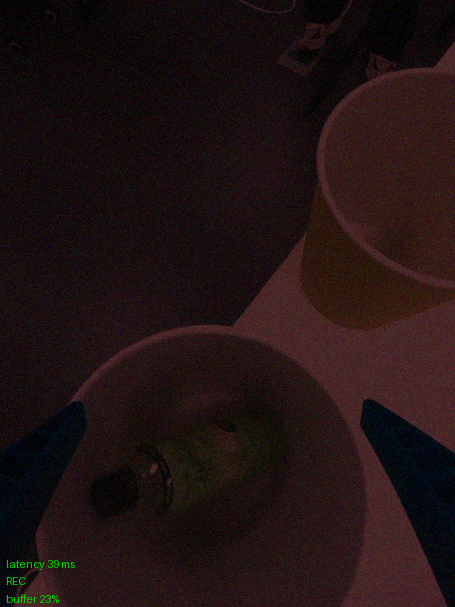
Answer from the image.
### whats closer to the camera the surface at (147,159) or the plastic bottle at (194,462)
The plastic bottle at (194,462), I think.

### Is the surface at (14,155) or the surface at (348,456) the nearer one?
the surface at (348,456)

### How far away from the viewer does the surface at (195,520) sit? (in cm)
Estimated at 41 cm.

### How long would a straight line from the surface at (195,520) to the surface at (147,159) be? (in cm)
Around 136 cm.

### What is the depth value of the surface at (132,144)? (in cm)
Roughly 149 cm.

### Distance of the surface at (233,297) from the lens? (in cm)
The camera is 130 cm from the surface at (233,297).

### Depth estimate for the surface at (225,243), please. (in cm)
It's 136 cm away.

